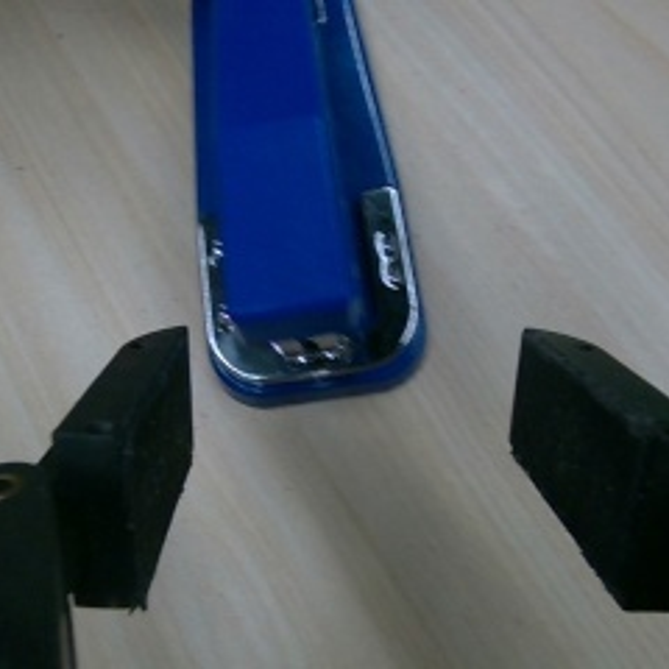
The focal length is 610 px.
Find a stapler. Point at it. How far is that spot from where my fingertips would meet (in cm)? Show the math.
Where the fingertips would meet: pixel (348, 369), depth: about 11.2 cm
Stapler: pixel (310, 296), depth: about 13.5 cm
Forward = object depth - fingertip depth = 13.5 - 11.2 = 2.3 cm
Right of the fingertips: about -0.6 cm
Down from the fingertips: about -1.5 cm
Total distance = sqrt(forward^2 + right^2 + down^2) = sqrt(2.3^2 + (-0.6)^2 + (-1.5)^2) = 2.8 cm
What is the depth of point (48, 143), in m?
0.190
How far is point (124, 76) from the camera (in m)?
0.192
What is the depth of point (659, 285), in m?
0.158
